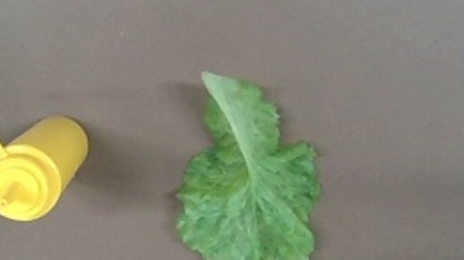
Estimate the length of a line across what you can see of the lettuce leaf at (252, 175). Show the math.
Real size ≈ 10.6 cm
Endpoints: (187, 167), (318, 183)
Apparent size = √((318 - 187)² + (183 - 167)²) = 132 px
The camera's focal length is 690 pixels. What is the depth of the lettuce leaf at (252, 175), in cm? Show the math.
Depth = focal length × real size / apparent size = 690 × 10.6 / 132 = 55.4 cm
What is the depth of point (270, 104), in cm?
53.5
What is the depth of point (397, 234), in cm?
56.6
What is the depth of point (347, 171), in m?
0.56
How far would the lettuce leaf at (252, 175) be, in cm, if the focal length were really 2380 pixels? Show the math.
Depth = focal length × real size / apparent size = 2380 × 10.6 / 132 = 191.1 cm
